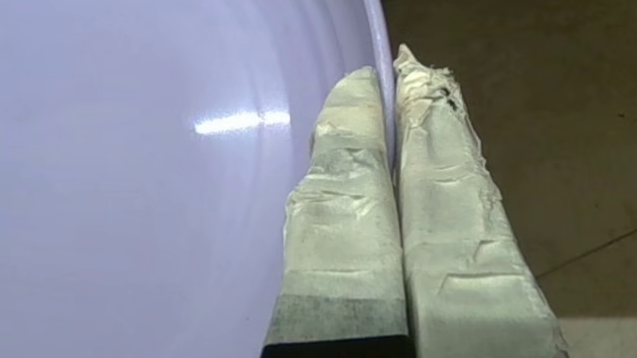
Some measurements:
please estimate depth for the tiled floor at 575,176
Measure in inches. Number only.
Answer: 25.1
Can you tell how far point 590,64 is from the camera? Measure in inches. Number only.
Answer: 25.2
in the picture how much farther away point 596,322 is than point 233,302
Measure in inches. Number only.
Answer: 18.3
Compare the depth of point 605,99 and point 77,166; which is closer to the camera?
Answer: point 77,166
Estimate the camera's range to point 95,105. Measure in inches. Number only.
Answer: 7.0
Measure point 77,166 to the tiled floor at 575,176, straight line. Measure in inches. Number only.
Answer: 22.0
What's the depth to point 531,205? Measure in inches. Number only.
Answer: 25.5
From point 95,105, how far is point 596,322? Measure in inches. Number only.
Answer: 22.6
